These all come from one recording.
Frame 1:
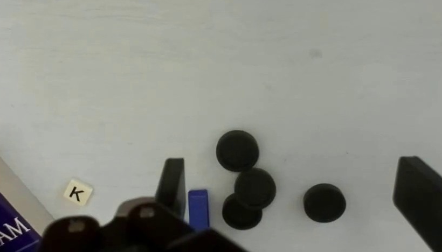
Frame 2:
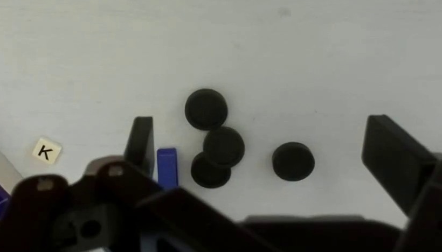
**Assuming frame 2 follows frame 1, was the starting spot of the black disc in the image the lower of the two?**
Yes

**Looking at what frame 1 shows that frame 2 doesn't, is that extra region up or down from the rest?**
Up

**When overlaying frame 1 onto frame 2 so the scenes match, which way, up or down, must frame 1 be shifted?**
Up

